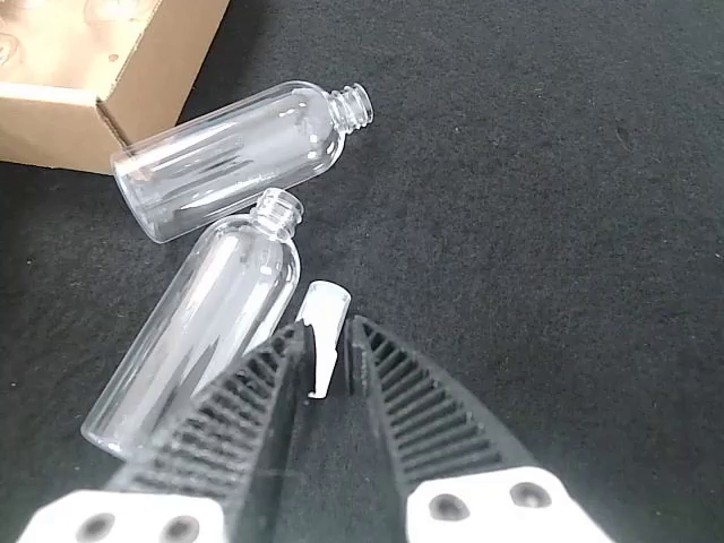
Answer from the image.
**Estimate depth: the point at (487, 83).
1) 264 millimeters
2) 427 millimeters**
1

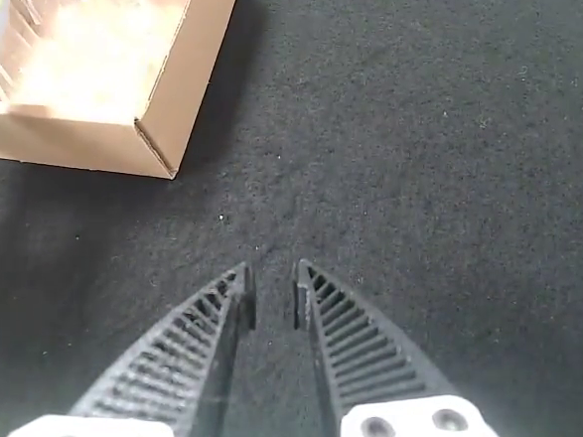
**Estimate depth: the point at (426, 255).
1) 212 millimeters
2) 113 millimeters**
1

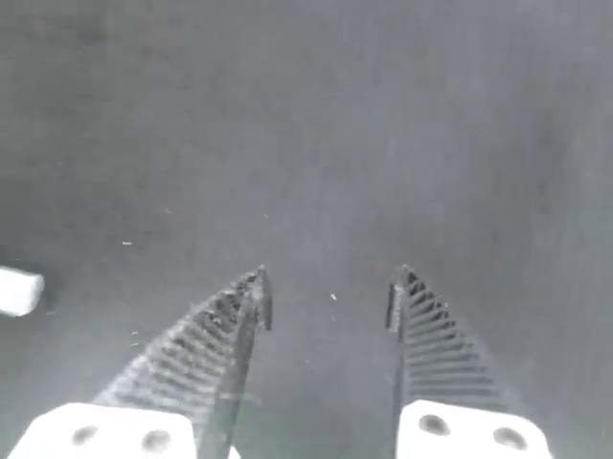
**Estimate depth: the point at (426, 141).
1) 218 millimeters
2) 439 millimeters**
1

